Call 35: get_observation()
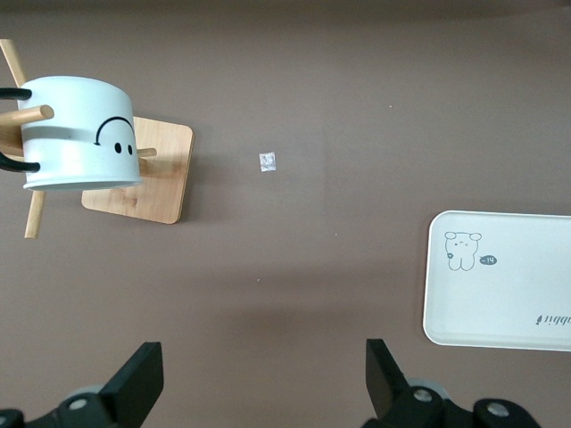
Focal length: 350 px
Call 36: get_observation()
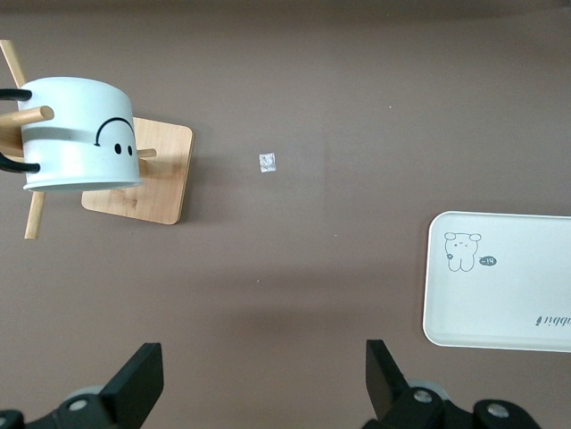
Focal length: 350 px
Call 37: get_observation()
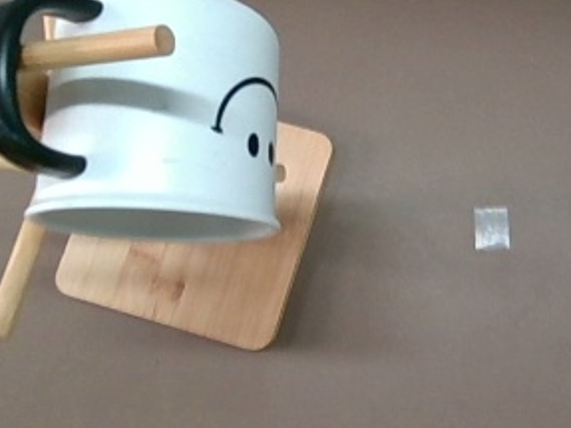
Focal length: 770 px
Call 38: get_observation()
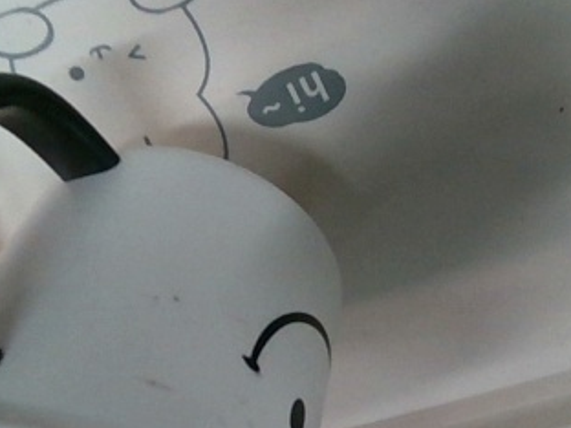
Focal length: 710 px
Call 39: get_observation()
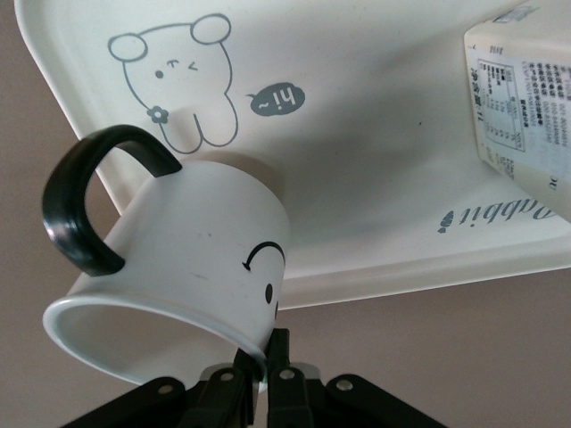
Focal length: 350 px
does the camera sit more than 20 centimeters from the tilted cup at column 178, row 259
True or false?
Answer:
False
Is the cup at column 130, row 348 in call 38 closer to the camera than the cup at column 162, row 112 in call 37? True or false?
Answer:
True
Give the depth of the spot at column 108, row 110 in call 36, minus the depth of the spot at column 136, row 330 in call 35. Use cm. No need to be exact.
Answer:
-28 centimeters
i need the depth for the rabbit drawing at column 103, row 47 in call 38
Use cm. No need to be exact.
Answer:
About 19 centimeters
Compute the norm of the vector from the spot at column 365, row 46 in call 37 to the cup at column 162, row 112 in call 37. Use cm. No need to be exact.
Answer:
About 32 centimeters
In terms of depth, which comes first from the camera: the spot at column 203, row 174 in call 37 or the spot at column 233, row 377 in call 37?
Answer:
The spot at column 203, row 174 in call 37
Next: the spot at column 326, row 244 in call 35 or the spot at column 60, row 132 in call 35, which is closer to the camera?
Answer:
The spot at column 60, row 132 in call 35
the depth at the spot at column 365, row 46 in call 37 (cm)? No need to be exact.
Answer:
About 57 centimeters
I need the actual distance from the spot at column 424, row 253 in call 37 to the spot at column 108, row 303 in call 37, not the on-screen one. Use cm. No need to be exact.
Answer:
About 22 centimeters
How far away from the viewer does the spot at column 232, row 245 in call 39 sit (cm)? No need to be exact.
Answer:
About 13 centimeters
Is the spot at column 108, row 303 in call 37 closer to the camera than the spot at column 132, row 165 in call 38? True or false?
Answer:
False
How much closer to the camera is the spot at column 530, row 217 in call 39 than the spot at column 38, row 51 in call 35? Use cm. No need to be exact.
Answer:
34 centimeters
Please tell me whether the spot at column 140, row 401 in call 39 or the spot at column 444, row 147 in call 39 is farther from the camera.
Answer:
The spot at column 444, row 147 in call 39
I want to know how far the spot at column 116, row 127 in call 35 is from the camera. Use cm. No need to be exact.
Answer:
About 30 centimeters
